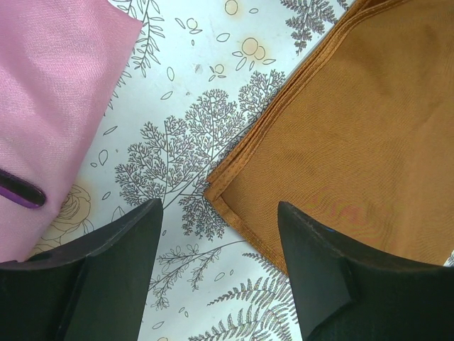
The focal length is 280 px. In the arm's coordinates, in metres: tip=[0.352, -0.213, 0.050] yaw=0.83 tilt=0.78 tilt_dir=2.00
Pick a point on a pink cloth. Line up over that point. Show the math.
Pink cloth: at (65, 50)
Where the gripper would land: (201, 193)
Offset right in the image ≈ -0.068 m
Offset up in the image ≈ 0.075 m
Image right, in the arm's axes = (cos(yaw), sin(yaw)) = (cos(0.83), sin(0.83)) = (0.675, 0.738)
Image up, in the arm's axes = (-sin(yaw), cos(yaw)) = (-0.738, 0.675)
Move = offset right * image right + offset up * image up = -0.068 * (0.675, 0.738) + 0.075 * (-0.738, 0.675) = (-0.101, 0.000) m
Goal = tip + move = (0.352, -0.213) + (-0.101, 0.000) = (0.251, -0.213) m
Distance to move = sqrt((-0.101)^2 + 0.000^2) = 0.101 m
Lined up before the move (within 0.02 m)? 0.101 >= 0.02, so no
